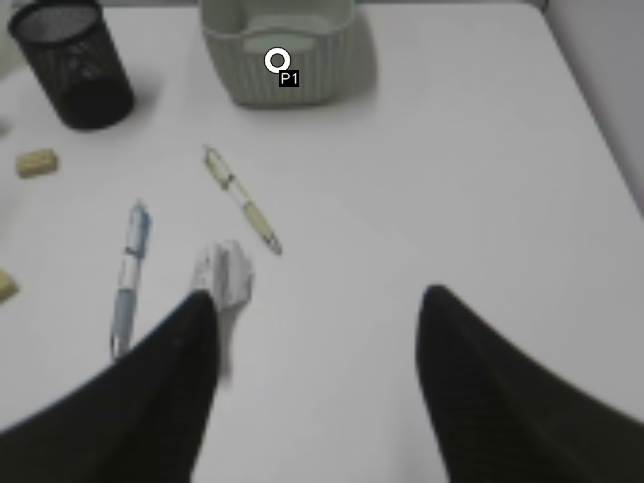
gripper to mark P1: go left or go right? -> Left.
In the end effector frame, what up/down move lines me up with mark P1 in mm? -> Up: 21 millimeters.
